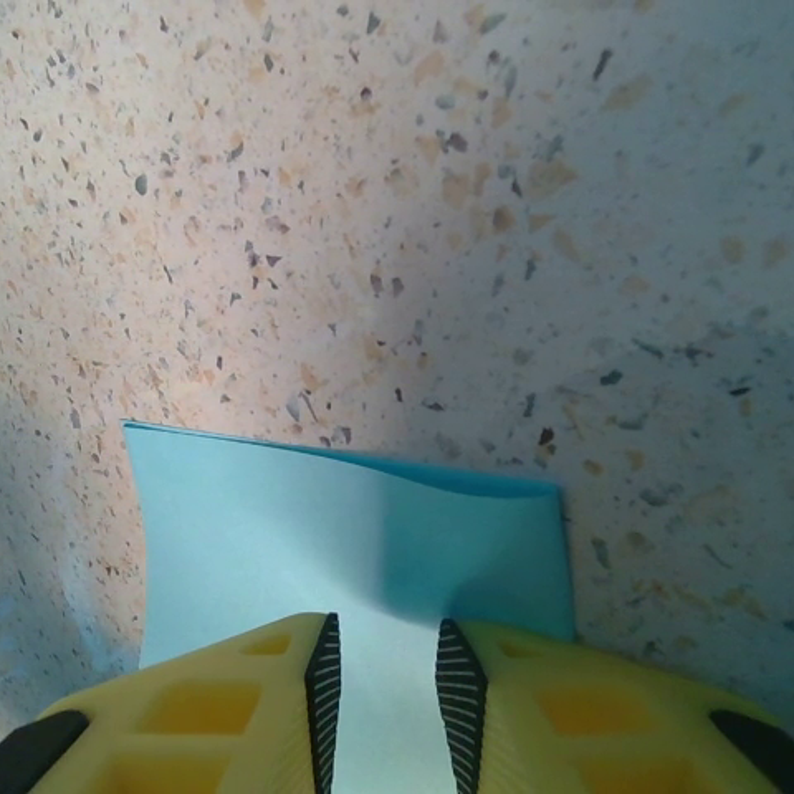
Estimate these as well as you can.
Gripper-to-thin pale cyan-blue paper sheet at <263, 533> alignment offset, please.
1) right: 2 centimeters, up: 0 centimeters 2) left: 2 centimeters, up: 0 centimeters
2
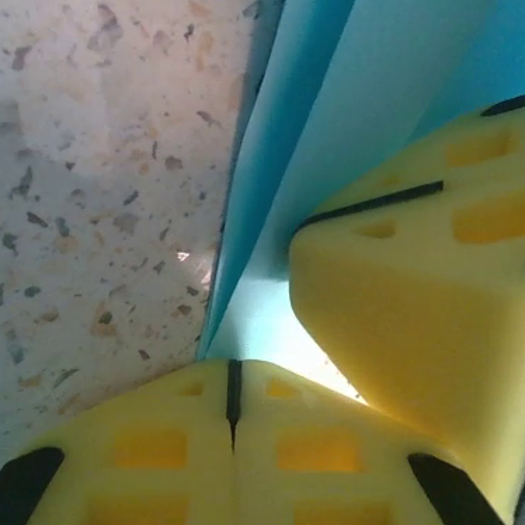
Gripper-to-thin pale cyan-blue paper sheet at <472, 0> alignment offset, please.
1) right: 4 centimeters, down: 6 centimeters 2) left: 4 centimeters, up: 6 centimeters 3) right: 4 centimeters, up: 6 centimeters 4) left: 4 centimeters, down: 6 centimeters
3
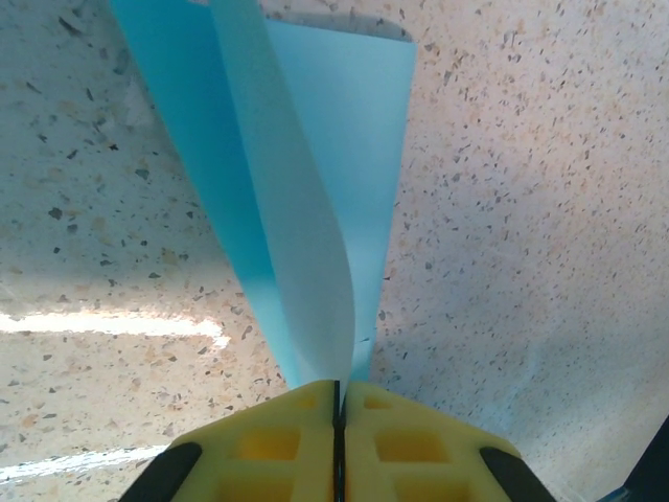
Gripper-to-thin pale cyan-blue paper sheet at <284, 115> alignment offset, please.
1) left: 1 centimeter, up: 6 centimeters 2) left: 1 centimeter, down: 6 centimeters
1
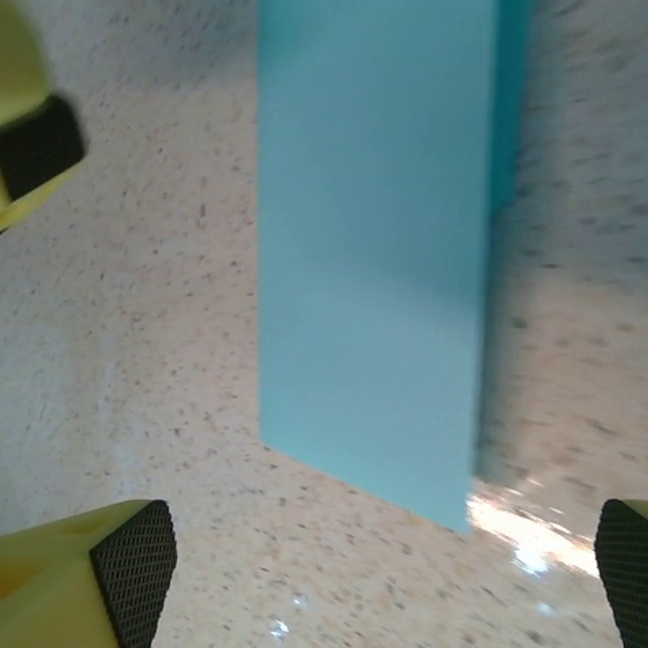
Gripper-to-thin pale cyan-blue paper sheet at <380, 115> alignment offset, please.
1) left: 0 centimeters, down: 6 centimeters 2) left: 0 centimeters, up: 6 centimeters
2
